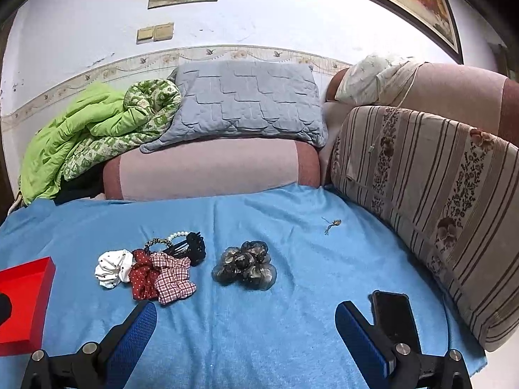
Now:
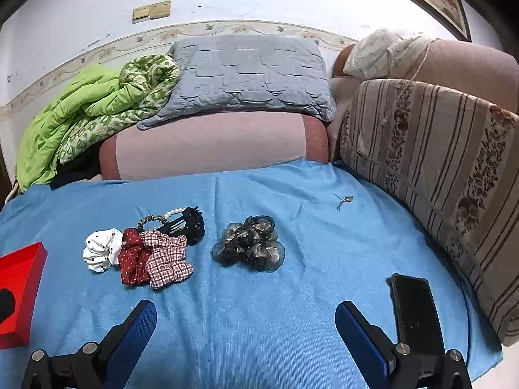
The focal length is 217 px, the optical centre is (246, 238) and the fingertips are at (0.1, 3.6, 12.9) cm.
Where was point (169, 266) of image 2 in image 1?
[175, 284]
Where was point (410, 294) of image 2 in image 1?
[390, 309]
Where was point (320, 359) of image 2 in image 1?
[307, 363]
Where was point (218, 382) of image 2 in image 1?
[219, 382]
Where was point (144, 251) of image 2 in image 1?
[152, 270]
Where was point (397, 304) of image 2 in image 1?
[377, 318]
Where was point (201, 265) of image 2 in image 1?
[203, 284]
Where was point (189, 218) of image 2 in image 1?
[192, 242]
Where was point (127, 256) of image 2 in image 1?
[137, 275]
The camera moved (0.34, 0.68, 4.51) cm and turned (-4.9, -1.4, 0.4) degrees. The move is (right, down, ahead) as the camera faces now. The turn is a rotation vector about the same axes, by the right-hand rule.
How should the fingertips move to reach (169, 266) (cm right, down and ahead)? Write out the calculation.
In image 1: (175, 284)
Lens distortion: small
Without the rotation = (175, 284) rotated by (4.9, 1.4, -0.4) degrees = (182, 265)
Parallax in x = 182 - 169 = 13 px
Pixels from centre = 182 - 246 = -64 px
Depth = (focal length * move right - pixels from centre * move ahead) / parallax = (217 * 0.34 - (-64) * 4.51) / 13 = (73.78 - (-288.64)) / 13 = 362.42 / 13 = 27.9 cm
Right of the camera ~ -10.4 cm
Down from the camera ~ 3.7 cm
From the fingertips = (right, down, depth) - fingertips = (-10.4, 3.7, 27.9) - (0.1, 3.6, 12.9) = (-10.5, 0.1, 15.0) cm
Between the fingers? no
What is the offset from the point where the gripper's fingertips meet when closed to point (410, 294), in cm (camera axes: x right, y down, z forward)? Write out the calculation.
In image 1: (390, 309)
Lens distortion: too large to triangulate
Depth by eye ~ 23.8 cm
Right of the camera ~ 23.7 cm
Down from the camera ~ 8.1 cm
From the fingertips = (right, down, depth) - fingertips = (23.7, 8.1, 23.8) - (0.1, 3.6, 12.9) = (23.6, 4.5, 10.9) cm
Between the fingers? no
